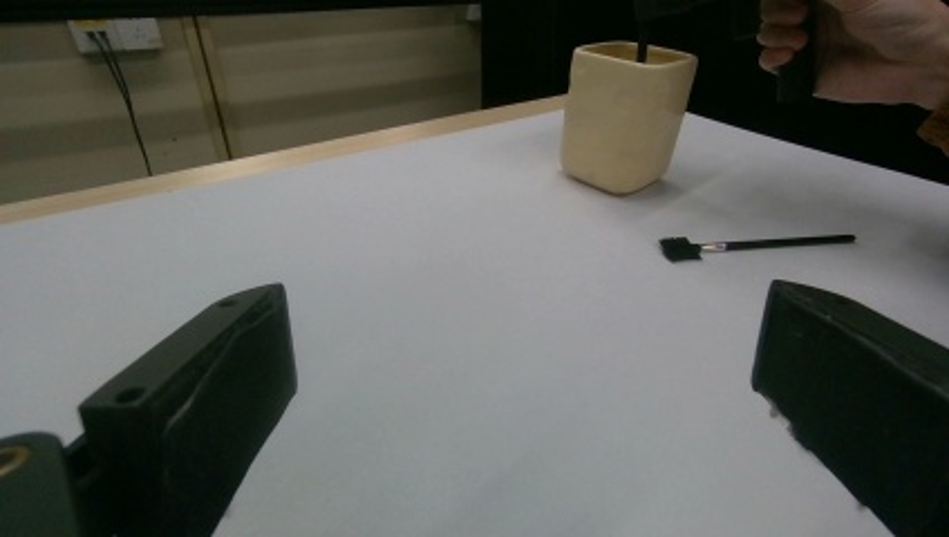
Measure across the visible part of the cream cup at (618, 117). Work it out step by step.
True size ≈ 9.4 cm
Opposite edges: (565, 108), (678, 127)
Size in the image = √((678 - 565)² + (127 - 108)²) = 115 px
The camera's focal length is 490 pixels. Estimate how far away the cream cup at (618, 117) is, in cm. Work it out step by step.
Distance = focal length · true size / size in the image = 490 · 9.4 / 115 = 40.1 cm
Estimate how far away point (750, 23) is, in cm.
35.0
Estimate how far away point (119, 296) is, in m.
0.286
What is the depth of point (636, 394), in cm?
24.1
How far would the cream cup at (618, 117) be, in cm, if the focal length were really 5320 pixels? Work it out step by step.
Distance = focal length · true size / size in the image = 5320 · 9.4 / 115 = 434.9 cm
